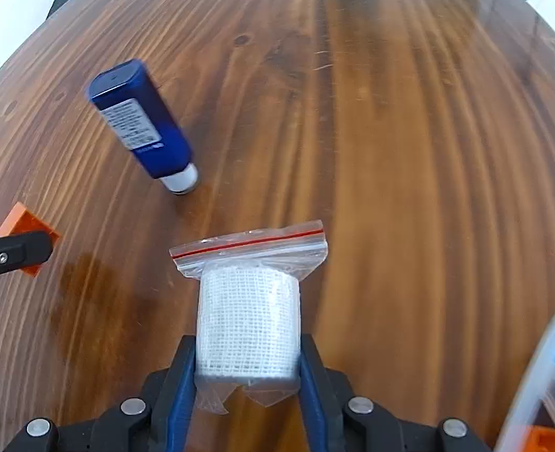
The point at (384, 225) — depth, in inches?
6.5 in
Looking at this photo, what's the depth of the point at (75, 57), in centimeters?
31.5 cm
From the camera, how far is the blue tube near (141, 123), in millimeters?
133 mm
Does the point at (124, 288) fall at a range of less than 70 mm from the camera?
No
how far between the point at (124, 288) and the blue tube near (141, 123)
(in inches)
3.5 in
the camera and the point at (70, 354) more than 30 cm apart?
No
